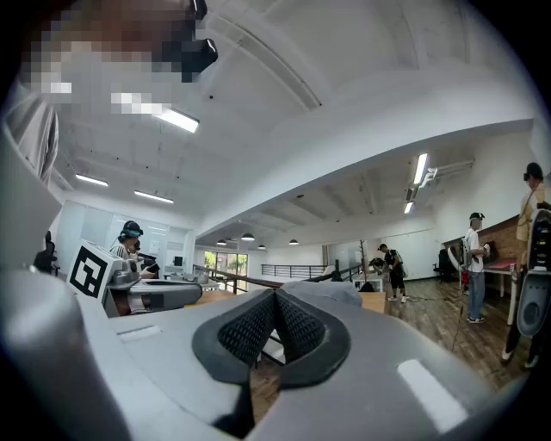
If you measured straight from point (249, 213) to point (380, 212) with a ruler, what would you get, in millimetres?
6696 millimetres
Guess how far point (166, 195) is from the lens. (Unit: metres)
4.667 metres
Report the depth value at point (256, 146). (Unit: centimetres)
280.6 centimetres
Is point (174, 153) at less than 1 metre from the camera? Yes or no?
no
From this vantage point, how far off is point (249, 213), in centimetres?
266.9 centimetres
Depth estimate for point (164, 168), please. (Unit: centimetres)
327.0 centimetres
